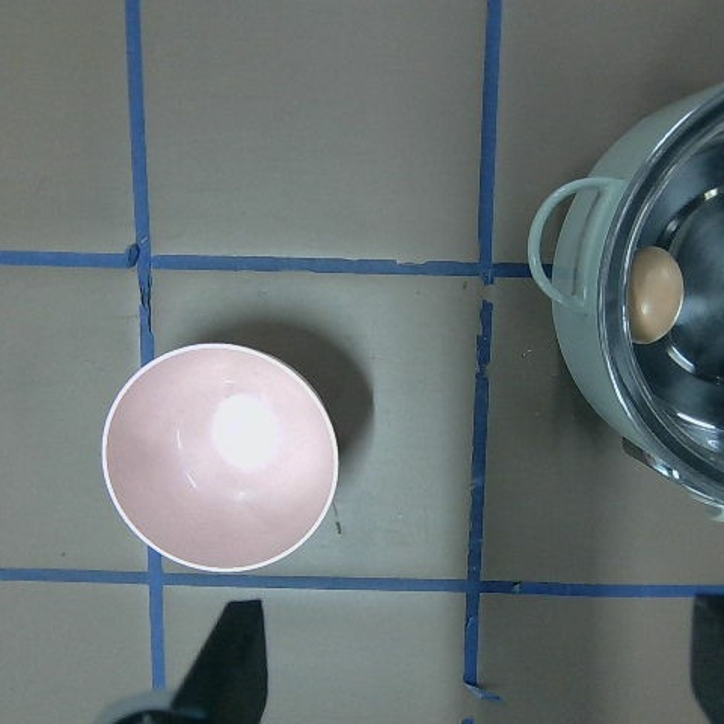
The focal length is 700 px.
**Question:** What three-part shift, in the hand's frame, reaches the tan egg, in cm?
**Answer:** right: 12.4 centimetres / up: 6.6 centimetres / forward: 26.4 centimetres

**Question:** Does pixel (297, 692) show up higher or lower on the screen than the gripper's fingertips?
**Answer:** lower

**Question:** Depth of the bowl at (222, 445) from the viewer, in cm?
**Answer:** 50.4 centimetres

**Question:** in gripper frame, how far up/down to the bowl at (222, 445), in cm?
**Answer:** down: 4.0 centimetres

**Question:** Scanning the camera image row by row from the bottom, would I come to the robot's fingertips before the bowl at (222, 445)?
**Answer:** yes

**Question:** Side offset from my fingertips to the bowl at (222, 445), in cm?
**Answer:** left: 15.6 centimetres

